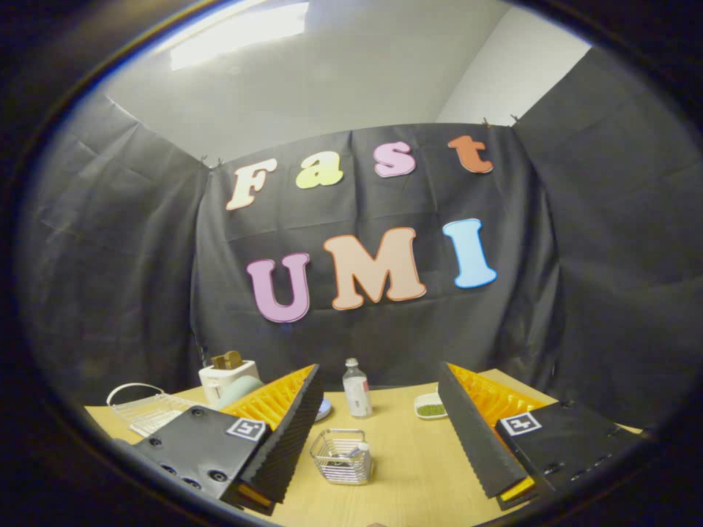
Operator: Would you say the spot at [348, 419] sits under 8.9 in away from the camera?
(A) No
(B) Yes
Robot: A
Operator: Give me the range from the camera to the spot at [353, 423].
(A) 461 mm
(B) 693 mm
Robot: A
